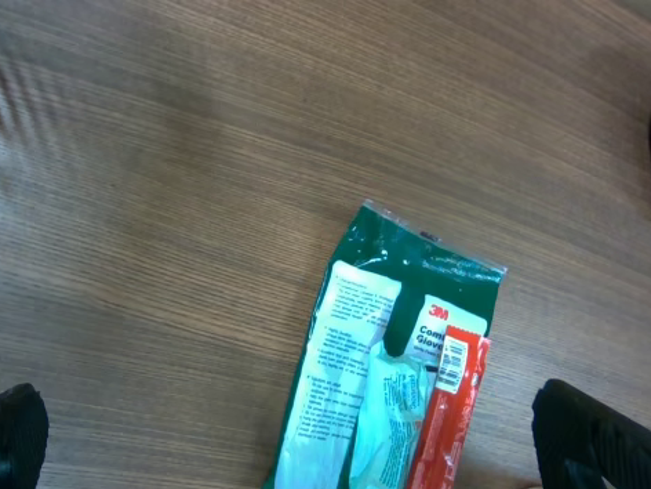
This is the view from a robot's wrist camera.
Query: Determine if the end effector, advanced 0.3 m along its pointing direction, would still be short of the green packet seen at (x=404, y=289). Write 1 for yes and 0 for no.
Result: 0
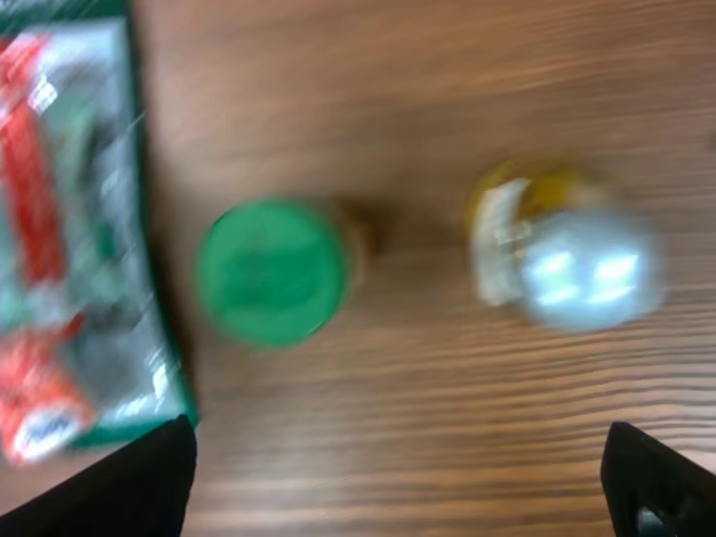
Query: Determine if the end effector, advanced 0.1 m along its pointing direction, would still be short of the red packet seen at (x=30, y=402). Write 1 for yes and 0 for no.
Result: 1
